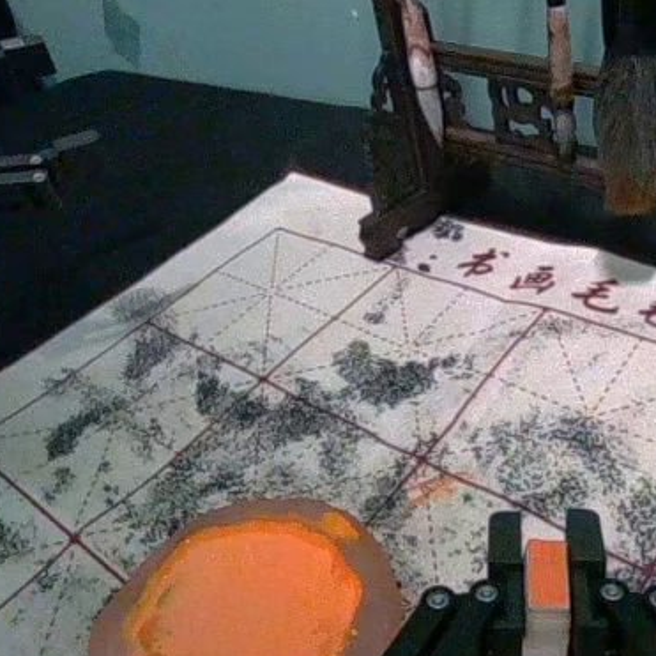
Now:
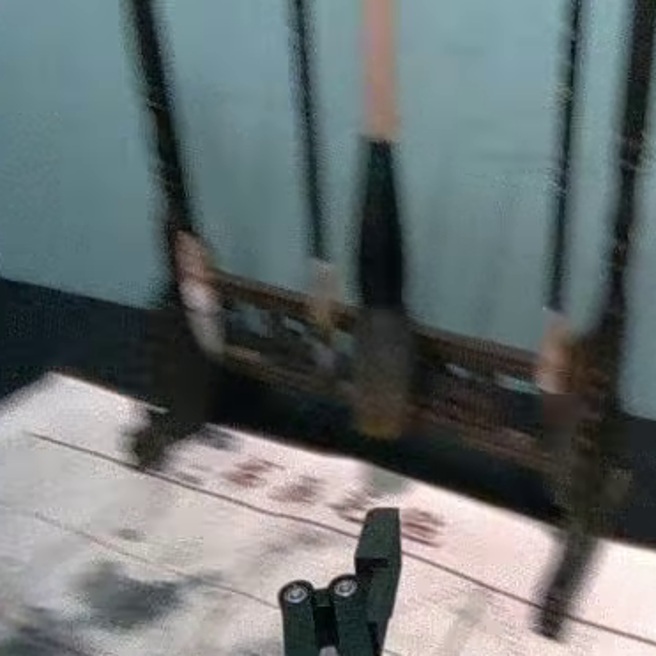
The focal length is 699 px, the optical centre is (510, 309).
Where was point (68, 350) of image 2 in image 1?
[297, 152]
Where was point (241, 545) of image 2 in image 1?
[483, 330]
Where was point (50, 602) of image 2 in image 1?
[314, 374]
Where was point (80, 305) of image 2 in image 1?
[302, 109]
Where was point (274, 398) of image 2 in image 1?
[500, 189]
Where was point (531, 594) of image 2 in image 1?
out of view
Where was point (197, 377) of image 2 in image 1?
[423, 164]
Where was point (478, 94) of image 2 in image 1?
out of view
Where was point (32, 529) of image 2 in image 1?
[289, 311]
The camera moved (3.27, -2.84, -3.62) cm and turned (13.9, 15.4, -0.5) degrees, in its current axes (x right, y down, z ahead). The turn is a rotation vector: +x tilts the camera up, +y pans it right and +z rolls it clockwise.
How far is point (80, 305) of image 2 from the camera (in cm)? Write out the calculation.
In image 1: (302, 109)
Lens distortion: small
Corrected for the turn = (302, 109) rotated by (-13.9, -15.4, 0.5) degrees = (89, 268)
Shift in y = 268 − 305 = -37 px
Pixels from centre = 268 − 309 = -41 px
Depth = (focal length × move down − pixels from centre × move ahead) ÷ shift = (699 × (-2.84) − (-41) × (-3.62)) ÷ (-37) = (-1985.16 − 148.42) ÷ (-37) = -2133.58 ÷ (-37) = 57.7 cm
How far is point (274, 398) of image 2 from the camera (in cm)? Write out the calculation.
In image 1: (500, 189)
Lens distortion: small
Corrected for the turn = (500, 189) rotated by (-13.9, -15.4, 0.5) degrees = (307, 359)
Shift in y = 359 − 398 = -39 px
Pixels from centre = 359 − 309 = 50 px
Depth = (focal length × move down − pixels from centre × move ahead) ÷ shift = (699 × (-2.84) − 50 × (-3.62)) ÷ (-39) = (-1985.16 − (-181)) ÷ (-39) = -1804.16 ÷ (-39) = 46.3 cm
